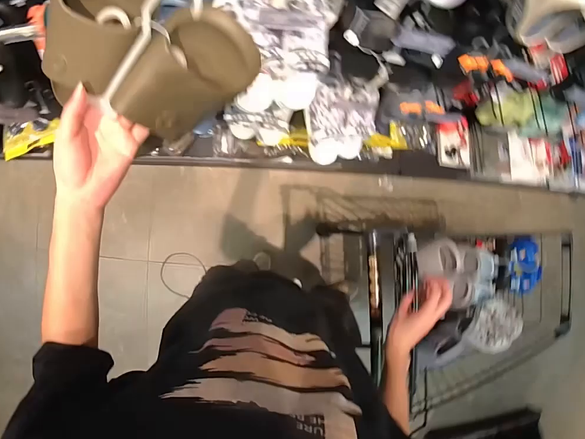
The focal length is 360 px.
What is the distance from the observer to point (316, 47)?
626 millimetres

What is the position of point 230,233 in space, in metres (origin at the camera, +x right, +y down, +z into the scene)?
(-0.271, 0.062, 1.572)

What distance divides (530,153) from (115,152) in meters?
1.832

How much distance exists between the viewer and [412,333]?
58.2cm

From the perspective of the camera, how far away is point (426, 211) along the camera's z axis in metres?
1.691

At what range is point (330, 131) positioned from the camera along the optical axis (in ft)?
3.224

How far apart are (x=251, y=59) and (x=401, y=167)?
1.345 metres

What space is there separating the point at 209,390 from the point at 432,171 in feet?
5.004

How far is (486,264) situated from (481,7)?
772 mm

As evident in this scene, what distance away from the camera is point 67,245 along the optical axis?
13.50 inches

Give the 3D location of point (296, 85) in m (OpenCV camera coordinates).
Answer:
(0.010, -0.275, 0.707)

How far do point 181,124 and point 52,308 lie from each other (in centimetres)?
26.8

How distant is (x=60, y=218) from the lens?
33.8 cm

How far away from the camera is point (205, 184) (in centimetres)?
153.9

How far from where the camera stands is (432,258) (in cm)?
104.1

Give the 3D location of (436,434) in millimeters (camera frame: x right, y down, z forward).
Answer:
(842, 1230, 1683)

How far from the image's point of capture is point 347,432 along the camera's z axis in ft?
0.887

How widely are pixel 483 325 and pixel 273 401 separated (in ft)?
3.281
